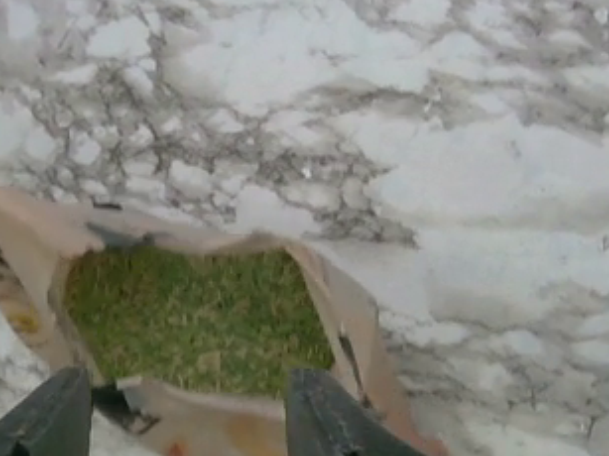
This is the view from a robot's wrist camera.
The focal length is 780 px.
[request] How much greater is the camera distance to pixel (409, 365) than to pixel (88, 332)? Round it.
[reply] 7 inches.
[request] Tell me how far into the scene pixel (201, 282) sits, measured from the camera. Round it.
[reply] 11 inches.
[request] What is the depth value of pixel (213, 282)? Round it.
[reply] 11 inches.
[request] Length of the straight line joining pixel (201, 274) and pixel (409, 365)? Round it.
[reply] 8 inches.
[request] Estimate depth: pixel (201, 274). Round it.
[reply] 11 inches.
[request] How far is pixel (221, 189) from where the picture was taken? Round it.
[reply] 21 inches.
